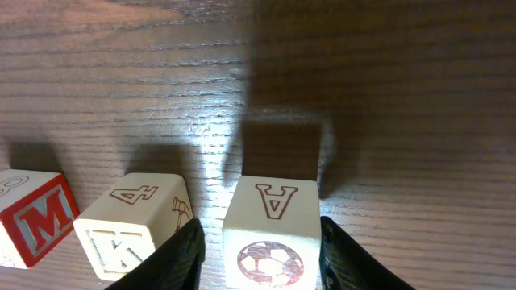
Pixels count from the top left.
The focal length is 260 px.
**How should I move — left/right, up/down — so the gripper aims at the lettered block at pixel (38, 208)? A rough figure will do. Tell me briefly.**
Just 4 in left and 0 in up.

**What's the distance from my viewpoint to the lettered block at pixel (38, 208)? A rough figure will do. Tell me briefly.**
I'd say 4 in.

